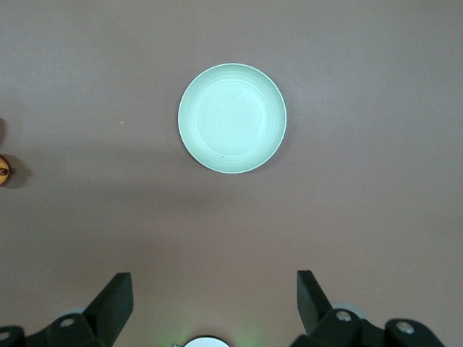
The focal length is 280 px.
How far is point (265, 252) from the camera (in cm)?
65.6
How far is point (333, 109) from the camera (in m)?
0.59
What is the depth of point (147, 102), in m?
0.60
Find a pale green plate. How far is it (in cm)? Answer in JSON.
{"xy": [232, 111], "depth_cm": 59.5}
